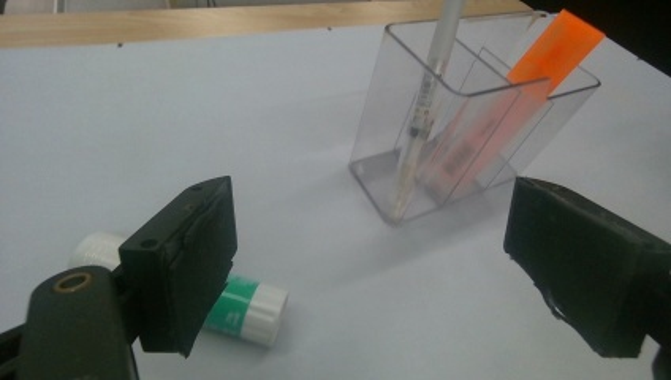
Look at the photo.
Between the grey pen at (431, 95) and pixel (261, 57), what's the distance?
It comes to 21.3 centimeters.
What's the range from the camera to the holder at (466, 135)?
Its depth is about 16.6 centimeters.
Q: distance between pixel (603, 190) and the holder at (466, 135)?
Close to 19.1 centimeters.
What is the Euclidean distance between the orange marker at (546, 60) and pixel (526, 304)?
approx 13.6 centimeters
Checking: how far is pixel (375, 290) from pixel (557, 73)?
Looks like 14.9 centimeters.
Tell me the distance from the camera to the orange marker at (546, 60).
Depth: 17.7 centimeters.
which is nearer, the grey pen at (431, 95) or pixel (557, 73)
The grey pen at (431, 95) is closer.
